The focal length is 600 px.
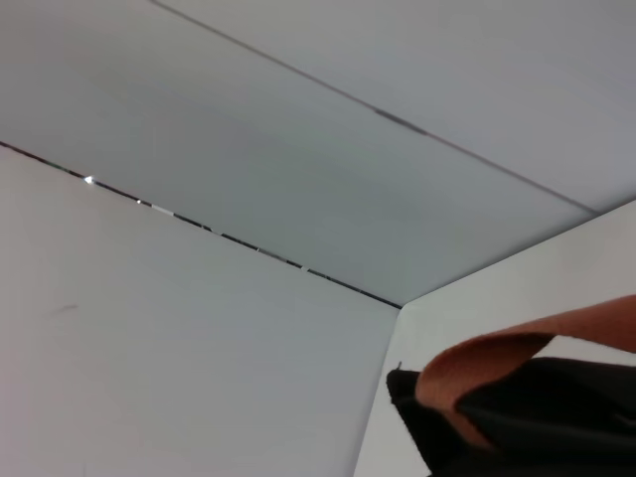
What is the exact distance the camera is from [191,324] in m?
0.80

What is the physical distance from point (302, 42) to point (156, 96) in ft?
0.64

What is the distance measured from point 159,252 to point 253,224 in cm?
13.8

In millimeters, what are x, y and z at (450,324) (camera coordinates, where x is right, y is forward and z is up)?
(152, 729, -102)

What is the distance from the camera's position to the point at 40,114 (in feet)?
2.19

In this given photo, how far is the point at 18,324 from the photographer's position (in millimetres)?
732

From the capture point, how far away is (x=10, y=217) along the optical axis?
757 mm

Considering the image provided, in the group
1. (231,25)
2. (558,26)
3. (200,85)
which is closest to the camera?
(558,26)

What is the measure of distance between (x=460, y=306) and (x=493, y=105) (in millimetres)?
332

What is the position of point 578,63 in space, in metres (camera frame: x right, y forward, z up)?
(0.161, 0.386, 0.113)

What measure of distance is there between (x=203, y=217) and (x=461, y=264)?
342 mm

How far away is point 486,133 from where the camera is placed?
1.563ft

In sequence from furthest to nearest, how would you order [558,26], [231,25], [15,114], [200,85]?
[15,114], [200,85], [231,25], [558,26]

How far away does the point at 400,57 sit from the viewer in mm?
425

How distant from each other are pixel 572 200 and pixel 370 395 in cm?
44.3

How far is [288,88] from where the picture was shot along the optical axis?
497 mm

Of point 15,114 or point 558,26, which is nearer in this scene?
point 558,26

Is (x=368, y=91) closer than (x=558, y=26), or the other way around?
(x=558, y=26)

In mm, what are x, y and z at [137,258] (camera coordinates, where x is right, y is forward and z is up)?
(-246, 795, -25)

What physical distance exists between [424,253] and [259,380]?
0.29 metres

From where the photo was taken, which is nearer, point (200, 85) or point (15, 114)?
point (200, 85)

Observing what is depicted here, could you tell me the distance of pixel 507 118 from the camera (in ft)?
1.49

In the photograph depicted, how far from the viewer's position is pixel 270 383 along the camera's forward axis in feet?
2.68
